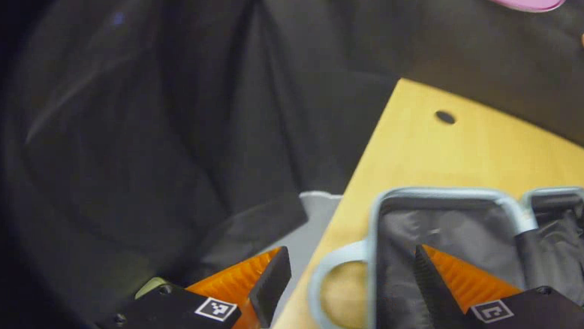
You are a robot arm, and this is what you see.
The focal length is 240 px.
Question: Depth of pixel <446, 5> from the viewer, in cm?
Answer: Pixel <446, 5> sits about 30.7cm away.

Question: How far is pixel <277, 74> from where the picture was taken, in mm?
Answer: Roughly 642mm from the viewpoint.

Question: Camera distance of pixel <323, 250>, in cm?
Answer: Roughly 23.1cm from the viewpoint.

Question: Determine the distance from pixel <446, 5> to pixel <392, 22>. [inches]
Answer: Roughly 5.2in.

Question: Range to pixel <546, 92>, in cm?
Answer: I'd say 29.7cm.

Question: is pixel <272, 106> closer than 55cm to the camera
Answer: No

